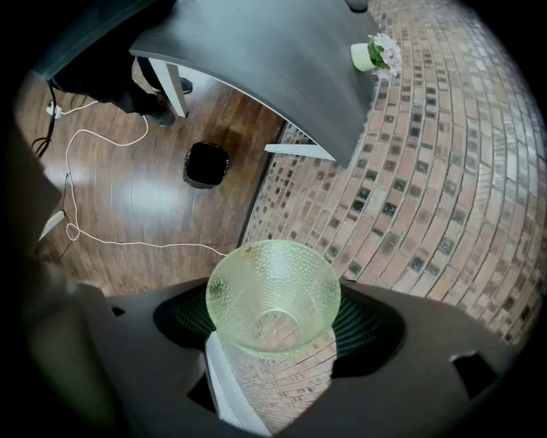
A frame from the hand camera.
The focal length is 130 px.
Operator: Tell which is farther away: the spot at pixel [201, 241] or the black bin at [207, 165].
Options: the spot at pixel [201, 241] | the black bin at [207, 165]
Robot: the spot at pixel [201, 241]
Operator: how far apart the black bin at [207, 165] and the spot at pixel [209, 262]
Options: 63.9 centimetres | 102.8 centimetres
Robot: 102.8 centimetres
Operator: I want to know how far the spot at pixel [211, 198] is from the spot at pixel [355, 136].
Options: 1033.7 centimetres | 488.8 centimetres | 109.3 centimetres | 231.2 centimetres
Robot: 109.3 centimetres
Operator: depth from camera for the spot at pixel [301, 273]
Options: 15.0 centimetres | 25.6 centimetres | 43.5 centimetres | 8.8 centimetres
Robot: 8.8 centimetres
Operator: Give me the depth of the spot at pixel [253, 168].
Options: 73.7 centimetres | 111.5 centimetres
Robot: 111.5 centimetres
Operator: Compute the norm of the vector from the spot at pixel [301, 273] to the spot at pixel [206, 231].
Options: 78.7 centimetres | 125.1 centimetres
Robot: 125.1 centimetres
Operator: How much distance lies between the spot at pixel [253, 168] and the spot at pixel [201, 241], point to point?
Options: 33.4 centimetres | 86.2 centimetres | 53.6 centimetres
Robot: 86.2 centimetres
